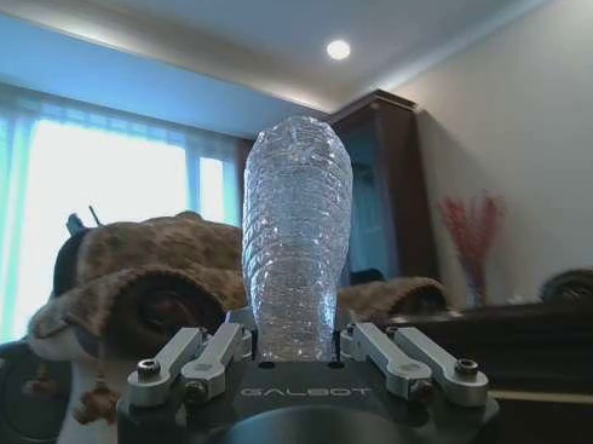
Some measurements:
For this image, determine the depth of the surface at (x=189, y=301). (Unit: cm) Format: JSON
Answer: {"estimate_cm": 108}
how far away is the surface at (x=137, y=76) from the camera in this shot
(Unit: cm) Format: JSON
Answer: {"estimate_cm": 324}
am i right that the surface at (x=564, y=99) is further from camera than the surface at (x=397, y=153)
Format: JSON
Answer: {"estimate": false}
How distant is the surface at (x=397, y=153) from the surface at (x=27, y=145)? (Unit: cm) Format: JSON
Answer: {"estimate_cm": 264}
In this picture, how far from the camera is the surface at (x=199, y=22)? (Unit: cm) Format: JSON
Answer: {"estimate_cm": 304}
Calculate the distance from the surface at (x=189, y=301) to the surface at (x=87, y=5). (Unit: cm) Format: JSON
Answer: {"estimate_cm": 251}
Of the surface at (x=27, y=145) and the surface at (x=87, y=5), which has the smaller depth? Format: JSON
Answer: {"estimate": "surface at (x=87, y=5)"}
